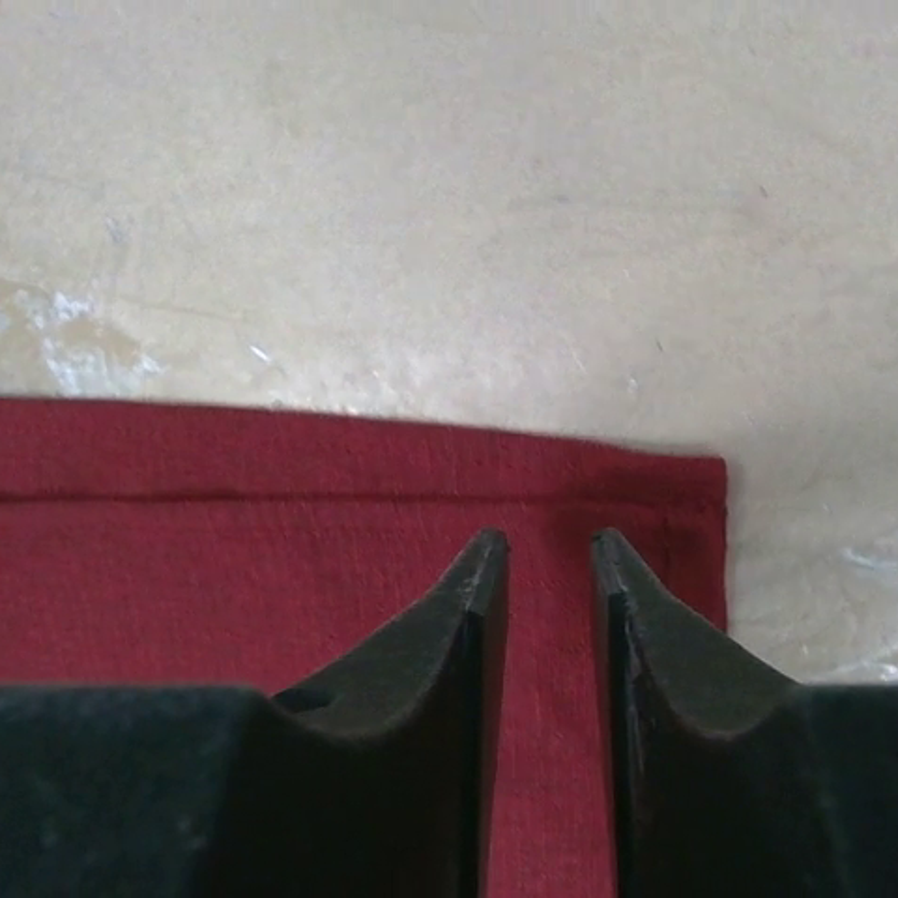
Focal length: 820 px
How far apart sideways are the gripper tips and the cloth at 2,541, and in what direction (inches)? Answer: 5.5in to the left
Estimate depth: the cloth at 2,541. (Unit: inches) Answer: 8.1in
